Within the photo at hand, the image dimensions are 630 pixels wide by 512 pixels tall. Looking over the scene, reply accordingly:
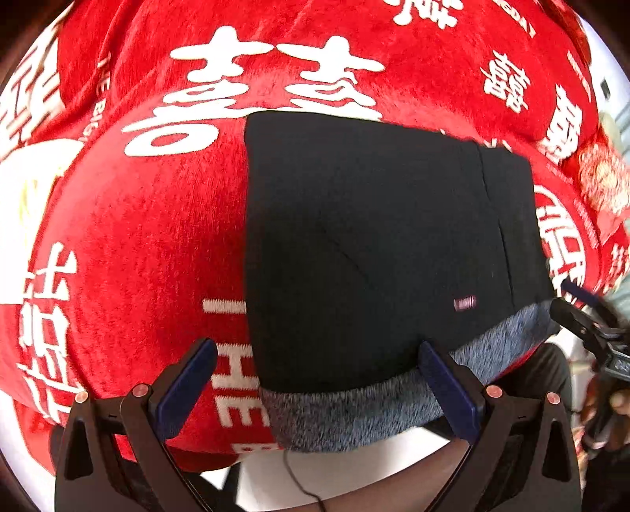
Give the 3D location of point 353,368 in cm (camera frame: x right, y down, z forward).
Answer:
(1.7, 4.7, 10.8)

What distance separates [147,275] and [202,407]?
0.336ft

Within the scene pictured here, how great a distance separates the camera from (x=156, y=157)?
0.191m

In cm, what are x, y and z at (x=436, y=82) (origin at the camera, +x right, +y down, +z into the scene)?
(24.4, -37.9, 34.1)

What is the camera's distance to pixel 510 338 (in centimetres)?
12.1

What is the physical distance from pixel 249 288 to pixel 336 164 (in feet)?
0.277

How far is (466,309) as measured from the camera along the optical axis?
0.123m

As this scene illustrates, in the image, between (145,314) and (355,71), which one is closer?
(145,314)

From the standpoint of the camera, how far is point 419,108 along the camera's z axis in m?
0.332

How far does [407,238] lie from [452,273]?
0.035 metres

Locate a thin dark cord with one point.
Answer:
(303, 490)

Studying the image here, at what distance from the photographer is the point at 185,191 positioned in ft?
0.586

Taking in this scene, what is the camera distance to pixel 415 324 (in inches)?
4.52

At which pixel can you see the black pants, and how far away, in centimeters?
(374, 244), 12.2 centimeters

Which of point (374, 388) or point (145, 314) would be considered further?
point (145, 314)

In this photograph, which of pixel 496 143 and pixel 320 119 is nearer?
pixel 320 119

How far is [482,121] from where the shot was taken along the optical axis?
1.368ft

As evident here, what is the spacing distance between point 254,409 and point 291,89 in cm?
37.7

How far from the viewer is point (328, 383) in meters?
0.105

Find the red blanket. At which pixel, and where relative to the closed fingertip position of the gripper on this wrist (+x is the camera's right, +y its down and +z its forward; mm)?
(150, 236), offset (-132, -60, 28)
